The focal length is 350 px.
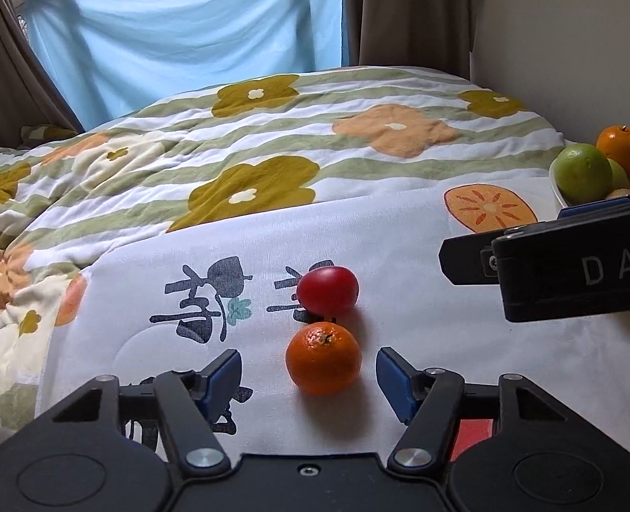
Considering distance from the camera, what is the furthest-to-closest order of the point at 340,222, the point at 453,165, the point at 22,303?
the point at 453,165 → the point at 22,303 → the point at 340,222

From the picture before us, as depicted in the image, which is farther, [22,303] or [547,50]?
[547,50]

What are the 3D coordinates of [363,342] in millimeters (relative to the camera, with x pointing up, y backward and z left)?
(-48, -190, -27)

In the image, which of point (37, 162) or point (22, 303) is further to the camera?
point (37, 162)

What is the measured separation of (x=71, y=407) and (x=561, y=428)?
0.402 ft

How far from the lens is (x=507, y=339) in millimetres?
182

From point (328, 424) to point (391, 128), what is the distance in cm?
74.0

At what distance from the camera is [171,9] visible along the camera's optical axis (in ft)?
3.401

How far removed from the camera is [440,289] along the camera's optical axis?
0.697ft

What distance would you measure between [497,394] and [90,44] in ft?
5.242

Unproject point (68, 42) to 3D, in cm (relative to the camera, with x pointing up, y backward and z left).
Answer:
(88.3, -96.3, 97.8)

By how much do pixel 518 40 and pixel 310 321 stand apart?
1283mm

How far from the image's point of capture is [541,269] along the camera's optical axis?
0.260 feet

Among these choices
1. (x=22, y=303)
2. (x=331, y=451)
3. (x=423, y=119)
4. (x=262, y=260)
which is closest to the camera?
(x=331, y=451)

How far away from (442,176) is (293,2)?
3.494 feet

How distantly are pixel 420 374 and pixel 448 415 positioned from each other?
0.093 feet

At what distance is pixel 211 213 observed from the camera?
584 mm

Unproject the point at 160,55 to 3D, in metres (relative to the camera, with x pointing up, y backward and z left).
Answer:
(0.813, -1.146, 0.608)

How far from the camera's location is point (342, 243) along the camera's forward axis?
24.9 centimetres

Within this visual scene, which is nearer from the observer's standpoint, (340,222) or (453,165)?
(340,222)

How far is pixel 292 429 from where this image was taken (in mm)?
157

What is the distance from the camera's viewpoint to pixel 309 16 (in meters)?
1.207

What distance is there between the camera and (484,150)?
27.44 inches
